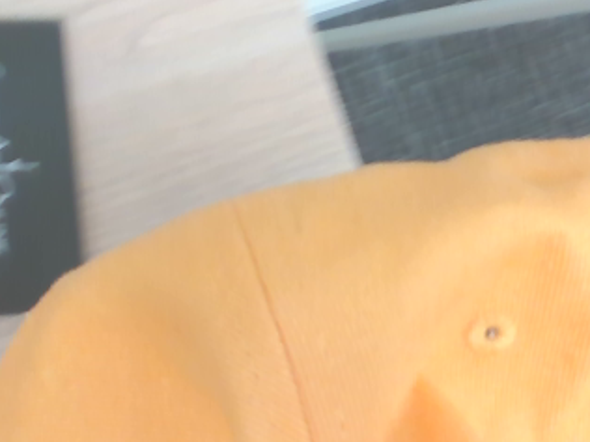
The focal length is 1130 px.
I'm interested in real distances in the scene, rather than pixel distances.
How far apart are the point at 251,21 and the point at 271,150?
0.049m

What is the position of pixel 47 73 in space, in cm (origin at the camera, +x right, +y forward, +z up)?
(-8.5, 39.3, 5.1)

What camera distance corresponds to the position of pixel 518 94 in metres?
1.284

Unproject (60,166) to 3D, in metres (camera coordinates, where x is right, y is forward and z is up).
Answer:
(-0.080, 0.392, 0.019)

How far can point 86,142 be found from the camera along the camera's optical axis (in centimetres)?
39.7

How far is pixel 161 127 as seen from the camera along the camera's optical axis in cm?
40.7

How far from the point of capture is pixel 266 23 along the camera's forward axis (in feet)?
1.396

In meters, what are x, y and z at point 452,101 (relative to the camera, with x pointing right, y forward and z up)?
(0.176, 1.255, 0.133)

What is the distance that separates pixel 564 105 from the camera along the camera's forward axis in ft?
4.277

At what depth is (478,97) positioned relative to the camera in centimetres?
126.7

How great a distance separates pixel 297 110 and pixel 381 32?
461 mm

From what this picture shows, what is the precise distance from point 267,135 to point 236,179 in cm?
2.1

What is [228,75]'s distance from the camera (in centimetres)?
41.8

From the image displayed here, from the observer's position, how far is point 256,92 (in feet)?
1.382

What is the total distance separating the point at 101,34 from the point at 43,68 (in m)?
0.025

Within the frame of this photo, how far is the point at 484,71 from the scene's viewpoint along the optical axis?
127.1 centimetres
